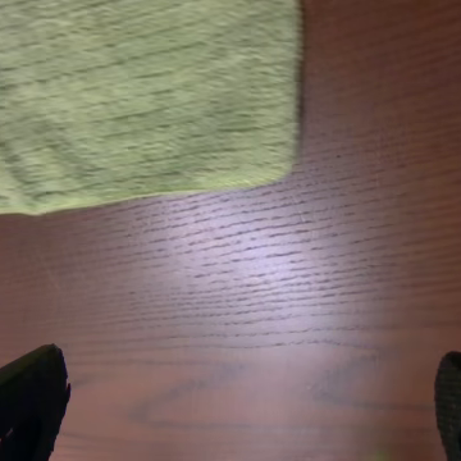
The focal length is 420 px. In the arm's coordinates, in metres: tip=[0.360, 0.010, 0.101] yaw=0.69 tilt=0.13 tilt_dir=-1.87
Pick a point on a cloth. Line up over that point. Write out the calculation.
Cloth: at (33, 106)
Where the gripper would land: (276, 186)
Offset right in the picture ≈ -0.115 m
Offset up in the picture ≈ 0.033 m
Picture right, in the arm's axes = (cos(yaw), sin(yaw)) = (cos(0.69), sin(0.69)) = (0.771, 0.637)
Picture up, in the arm's axes = (-sin(yaw), cos(yaw)) = (-0.637, 0.771)
Move = offset right × picture right + offset up × picture up = -0.115 × (0.771, 0.637) + 0.033 × (-0.637, 0.771) = (-0.110, -0.048) m
Target = tip + move = (0.360, 0.010) + (-0.110, -0.048) = (0.250, -0.038) m
Length of the move = √((-0.110)² + (-0.048)²) = 0.120 m
Lined up to begin with (within 0.02 m)? 0.120 ≥ 0.02, so no
